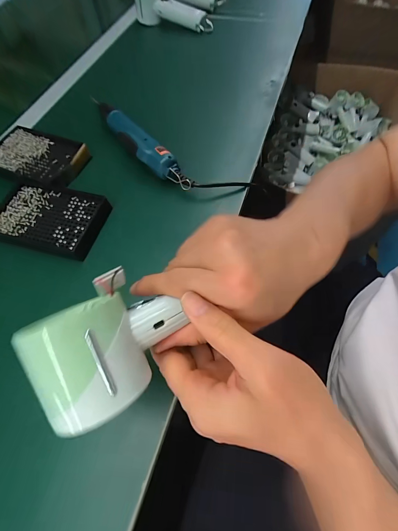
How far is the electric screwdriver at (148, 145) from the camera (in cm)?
38.0
